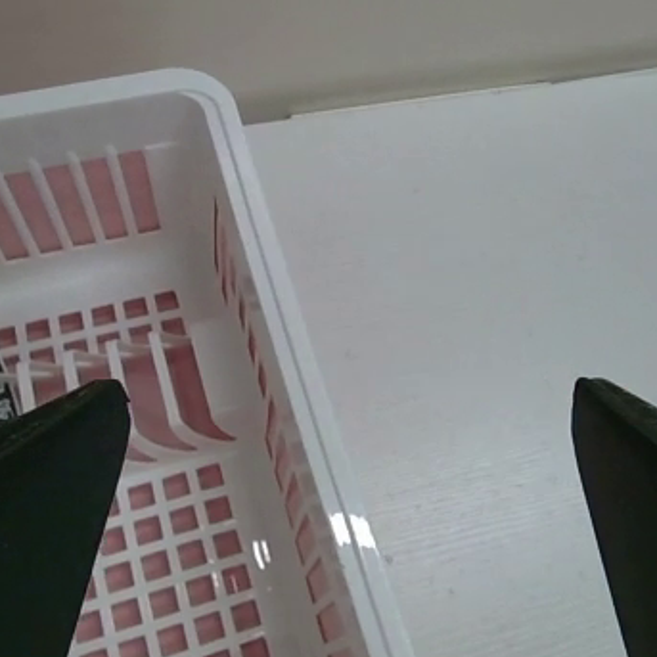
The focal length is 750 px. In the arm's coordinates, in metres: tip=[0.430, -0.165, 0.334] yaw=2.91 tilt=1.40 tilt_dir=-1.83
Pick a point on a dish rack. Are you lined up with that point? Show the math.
Dish rack: pixel (92, 211)
Spot straight below the gripper: (290, 605)
Gap right in the picture ≈ -0.127 m
Gap up in the picture ≈ 0.208 m
Picture right, in the arm's axes = (cos(yaw), sin(yaw)) = (cos(2.91), sin(2.91)) = (-0.973, 0.230)
Picture up, in the arm's axes = (-sin(yaw), cos(yaw)) = (-0.230, -0.973)
Move = gap right · picture right + gap up · picture up = -0.127 · (-0.973, 0.230) + 0.208 · (-0.230, -0.973) = (0.076, -0.232) m
Goal = tip + move = (0.430, -0.165) + (0.076, -0.232) = (0.506, -0.397) m
Length of the move = √(0.076² + (-0.232)²) = 0.244 m
Lined up (within 0.02 m)? 0.244 ≥ 0.02, so no
